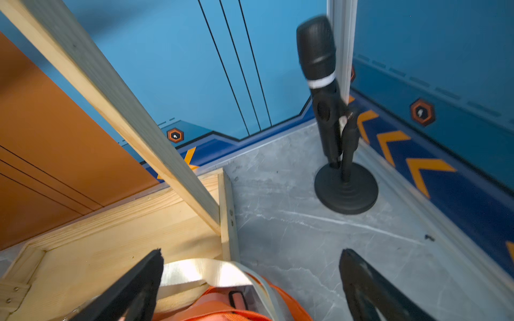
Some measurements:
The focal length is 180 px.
From the hand camera, give the microphone at x=331, y=111's vertical offset from the gripper centerline.
[1] down by 27 millimeters [2] up by 27 millimeters
-> [2] up by 27 millimeters
How far are you from the rack post at x=111, y=96? Measure from the fingertips.
[1] 187 millimeters [2] 285 millimeters
-> [1] 187 millimeters
Say the move that gets the fingers lined up with the strap at x=200, y=270.
[1] right by 81 millimeters / down by 183 millimeters [2] left by 81 millimeters / down by 183 millimeters [3] right by 81 millimeters / up by 183 millimeters [4] left by 81 millimeters / up by 183 millimeters
-> [2] left by 81 millimeters / down by 183 millimeters
In the approach direction, what's the distance between the fingertips and the microphone at x=331, y=111?
[1] 123 millimeters [2] 77 millimeters [3] 313 millimeters [4] 196 millimeters
-> [4] 196 millimeters
What advance is still needed to bring the fingertips level with the strap at x=200, y=270?
[1] 63 millimeters [2] 35 millimeters [3] 112 millimeters
-> [3] 112 millimeters
For alignment with the microphone at x=331, y=111, is a rightward move of the end effector required?
[1] Yes [2] No
-> [1] Yes
